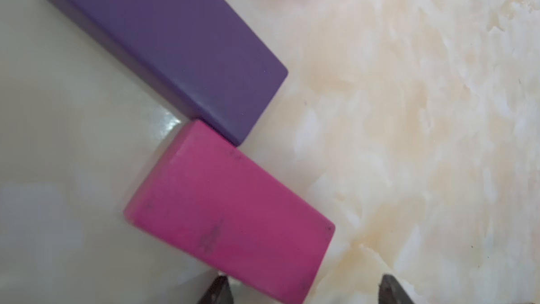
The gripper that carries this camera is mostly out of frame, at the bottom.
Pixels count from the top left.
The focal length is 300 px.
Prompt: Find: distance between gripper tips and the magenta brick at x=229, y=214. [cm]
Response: The magenta brick at x=229, y=214 is 3.6 centimeters away.

